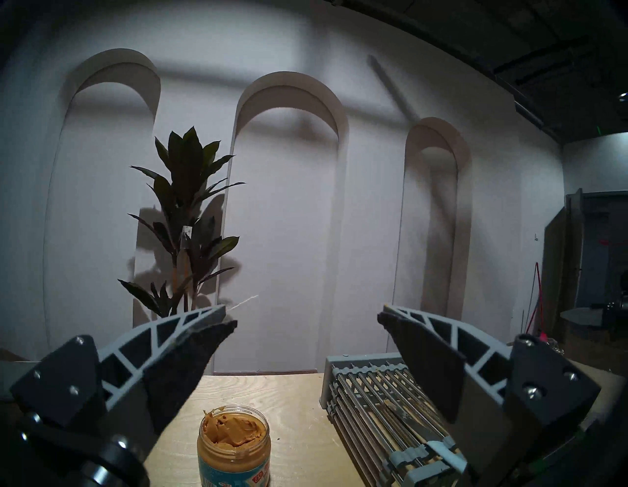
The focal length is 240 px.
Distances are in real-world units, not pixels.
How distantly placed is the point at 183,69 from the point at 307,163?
1.061 meters

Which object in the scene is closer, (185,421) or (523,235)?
(185,421)

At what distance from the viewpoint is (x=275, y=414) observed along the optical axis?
348 mm

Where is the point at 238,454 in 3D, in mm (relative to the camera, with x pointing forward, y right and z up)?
(189, -64, -195)

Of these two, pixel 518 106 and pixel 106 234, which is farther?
pixel 518 106

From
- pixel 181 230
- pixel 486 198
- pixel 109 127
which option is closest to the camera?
pixel 181 230

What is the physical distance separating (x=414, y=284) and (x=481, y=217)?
0.900m

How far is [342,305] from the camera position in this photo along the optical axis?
1.724 m

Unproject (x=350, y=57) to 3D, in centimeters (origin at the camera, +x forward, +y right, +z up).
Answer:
(169.3, 32.2, 143.7)

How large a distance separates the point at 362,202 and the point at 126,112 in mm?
1797

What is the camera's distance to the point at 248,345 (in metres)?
1.713

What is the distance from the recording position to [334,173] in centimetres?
186.6

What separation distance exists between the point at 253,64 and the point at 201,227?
1160 millimetres

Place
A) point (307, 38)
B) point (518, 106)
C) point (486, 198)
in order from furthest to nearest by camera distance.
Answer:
point (518, 106) > point (486, 198) > point (307, 38)

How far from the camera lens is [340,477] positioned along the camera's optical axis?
239 millimetres

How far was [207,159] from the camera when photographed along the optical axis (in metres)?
1.198

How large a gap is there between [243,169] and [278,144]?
32.4cm

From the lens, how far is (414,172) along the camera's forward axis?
82.51 inches

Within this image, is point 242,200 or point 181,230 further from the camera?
point 242,200

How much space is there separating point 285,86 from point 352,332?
1.947 m

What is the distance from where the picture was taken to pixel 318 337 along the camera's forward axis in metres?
1.852

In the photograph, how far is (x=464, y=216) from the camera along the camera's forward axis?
6.968 feet

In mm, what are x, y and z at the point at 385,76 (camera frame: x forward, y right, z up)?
(1784, 627, 1343)
